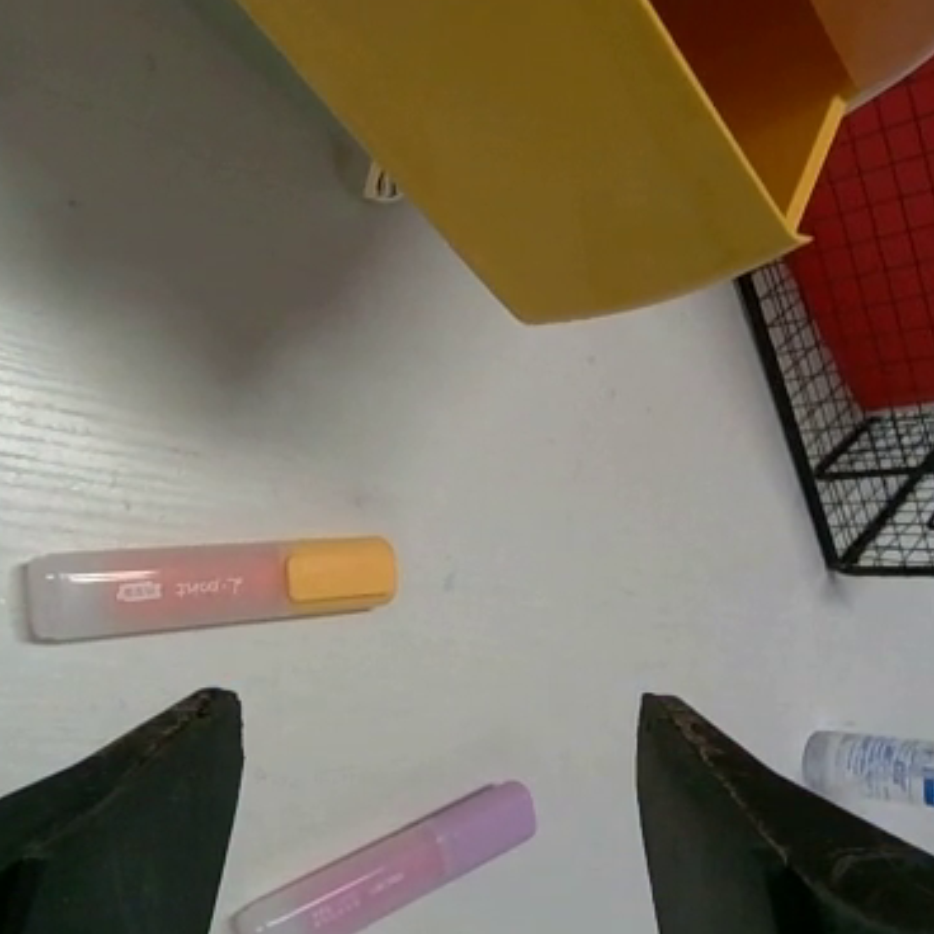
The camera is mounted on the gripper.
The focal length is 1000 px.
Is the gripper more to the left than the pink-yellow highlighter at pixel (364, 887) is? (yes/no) No
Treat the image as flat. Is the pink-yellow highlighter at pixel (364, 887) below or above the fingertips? In the image, the pink-yellow highlighter at pixel (364, 887) is below the fingertips.
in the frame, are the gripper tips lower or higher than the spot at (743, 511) The gripper tips are lower in the frame.
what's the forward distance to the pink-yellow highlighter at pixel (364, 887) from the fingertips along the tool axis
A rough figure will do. Looks like 0.05 meters.
